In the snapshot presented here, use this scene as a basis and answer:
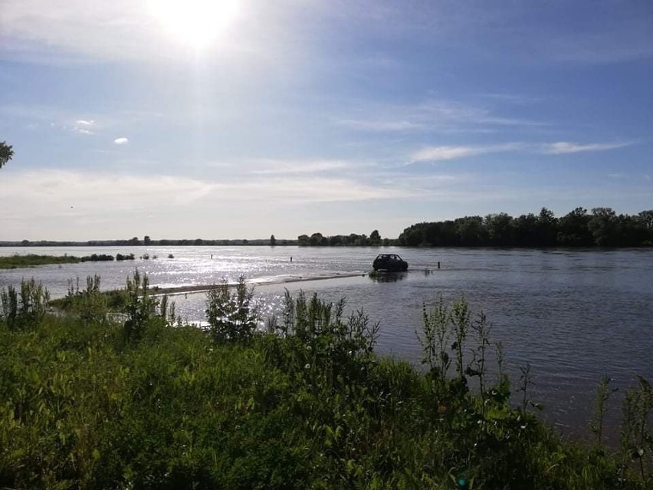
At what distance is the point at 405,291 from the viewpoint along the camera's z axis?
110ft

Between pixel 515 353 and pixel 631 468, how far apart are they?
8114mm

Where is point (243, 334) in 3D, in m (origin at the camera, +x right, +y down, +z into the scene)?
(-1.71, 1.85, 10.55)

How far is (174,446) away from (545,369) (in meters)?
10.4

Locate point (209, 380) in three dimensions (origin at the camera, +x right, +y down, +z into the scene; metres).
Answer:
(-1.62, 1.88, 7.09)

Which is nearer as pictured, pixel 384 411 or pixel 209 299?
pixel 384 411

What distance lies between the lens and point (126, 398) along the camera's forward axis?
19.9ft

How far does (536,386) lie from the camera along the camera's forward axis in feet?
35.6

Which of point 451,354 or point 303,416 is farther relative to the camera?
point 451,354

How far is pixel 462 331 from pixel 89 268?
7326cm

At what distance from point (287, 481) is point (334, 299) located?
2459 cm

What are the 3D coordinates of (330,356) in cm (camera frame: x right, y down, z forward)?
(7, 179, 817)

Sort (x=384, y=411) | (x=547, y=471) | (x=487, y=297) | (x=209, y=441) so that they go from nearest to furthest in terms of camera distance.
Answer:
(x=209, y=441) < (x=547, y=471) < (x=384, y=411) < (x=487, y=297)

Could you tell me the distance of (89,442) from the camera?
4.86 m

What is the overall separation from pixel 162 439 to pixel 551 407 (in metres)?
7.45

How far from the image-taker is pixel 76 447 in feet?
15.7

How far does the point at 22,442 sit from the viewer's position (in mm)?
4715

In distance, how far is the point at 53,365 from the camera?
24.5ft

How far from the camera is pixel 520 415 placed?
5.93 meters

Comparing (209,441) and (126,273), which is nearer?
(209,441)

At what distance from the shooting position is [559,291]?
32719mm

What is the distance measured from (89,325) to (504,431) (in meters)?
9.58

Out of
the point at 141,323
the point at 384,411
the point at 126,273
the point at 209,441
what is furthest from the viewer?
the point at 126,273
